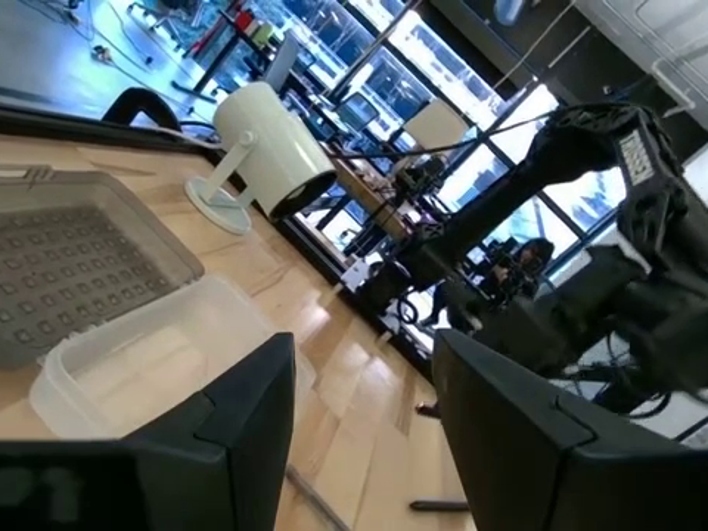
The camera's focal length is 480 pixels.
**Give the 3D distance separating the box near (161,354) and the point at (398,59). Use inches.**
169.3 inches

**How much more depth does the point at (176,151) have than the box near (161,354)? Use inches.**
13.4 inches

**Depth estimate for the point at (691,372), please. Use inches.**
13.9 inches

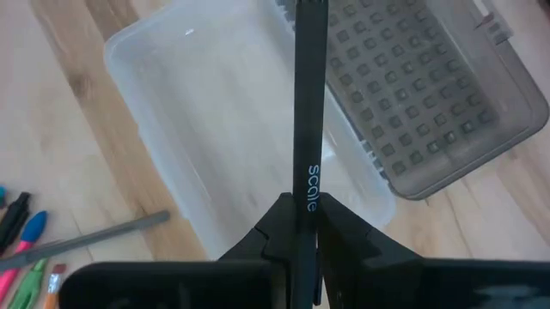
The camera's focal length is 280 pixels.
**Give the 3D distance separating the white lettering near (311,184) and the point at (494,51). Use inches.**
8.8 inches

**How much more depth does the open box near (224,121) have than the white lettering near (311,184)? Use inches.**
5.5 inches

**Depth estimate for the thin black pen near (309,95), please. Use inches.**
3.3 inches

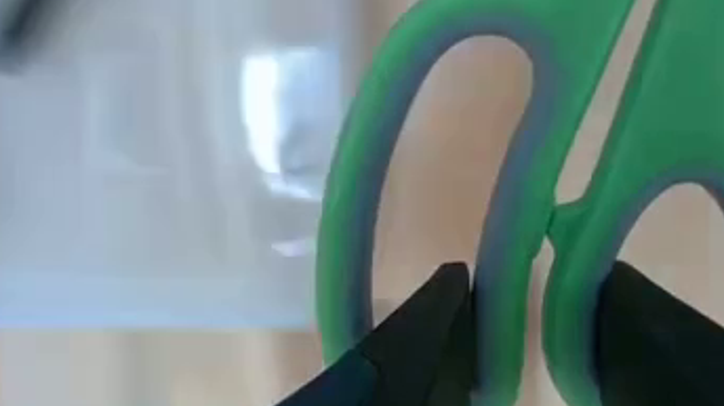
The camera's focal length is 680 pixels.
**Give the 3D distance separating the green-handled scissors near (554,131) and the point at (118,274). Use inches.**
6.5 inches

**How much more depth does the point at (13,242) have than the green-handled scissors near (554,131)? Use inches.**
5.3 inches

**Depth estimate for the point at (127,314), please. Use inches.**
8.7 inches

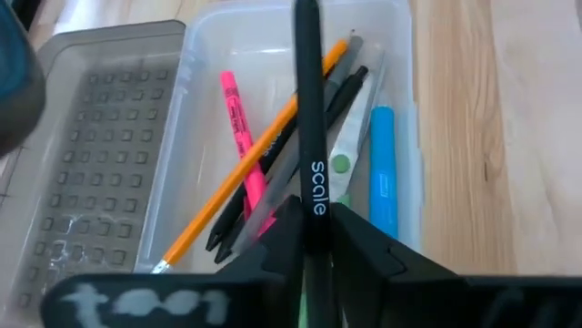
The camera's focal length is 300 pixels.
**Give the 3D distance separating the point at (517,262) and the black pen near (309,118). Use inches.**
5.1 inches

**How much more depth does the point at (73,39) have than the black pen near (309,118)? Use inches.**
5.2 inches

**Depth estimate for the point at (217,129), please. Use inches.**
7.8 inches

